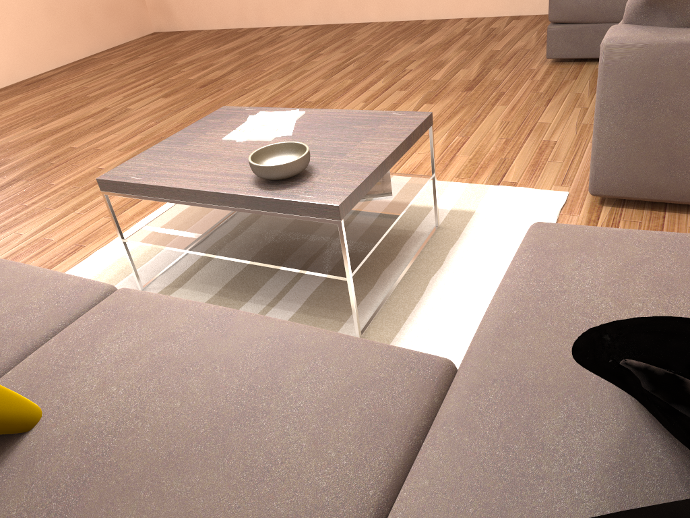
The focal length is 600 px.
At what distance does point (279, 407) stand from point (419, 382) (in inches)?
11.1

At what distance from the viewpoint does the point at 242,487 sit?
102cm

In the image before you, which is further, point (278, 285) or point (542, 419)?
point (278, 285)

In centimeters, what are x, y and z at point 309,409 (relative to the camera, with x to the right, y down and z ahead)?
(-7, 29, 115)

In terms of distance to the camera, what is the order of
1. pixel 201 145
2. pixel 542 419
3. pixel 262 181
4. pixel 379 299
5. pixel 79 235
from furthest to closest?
1. pixel 79 235
2. pixel 201 145
3. pixel 379 299
4. pixel 262 181
5. pixel 542 419

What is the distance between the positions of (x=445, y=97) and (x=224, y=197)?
2.74m

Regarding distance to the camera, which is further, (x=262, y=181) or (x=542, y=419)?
(x=262, y=181)

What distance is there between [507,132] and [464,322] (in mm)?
1883

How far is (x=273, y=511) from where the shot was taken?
0.97 m

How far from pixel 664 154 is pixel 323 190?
1500 millimetres

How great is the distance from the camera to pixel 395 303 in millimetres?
2335

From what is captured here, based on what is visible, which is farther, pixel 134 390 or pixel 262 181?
pixel 262 181

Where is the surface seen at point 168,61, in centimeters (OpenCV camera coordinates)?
(-201, -225, 682)

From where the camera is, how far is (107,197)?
2.44 metres

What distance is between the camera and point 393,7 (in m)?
6.91

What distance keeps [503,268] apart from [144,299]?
1451 millimetres

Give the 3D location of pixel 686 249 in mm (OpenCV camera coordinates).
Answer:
(813, -22, 1421)

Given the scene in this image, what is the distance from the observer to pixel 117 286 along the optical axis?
8.98ft

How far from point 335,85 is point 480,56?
4.24ft

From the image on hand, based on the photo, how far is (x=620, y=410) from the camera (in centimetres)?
103

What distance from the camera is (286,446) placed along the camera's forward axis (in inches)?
42.4

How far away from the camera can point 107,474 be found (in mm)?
1071

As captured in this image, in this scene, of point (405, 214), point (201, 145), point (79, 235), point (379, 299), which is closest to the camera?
point (379, 299)
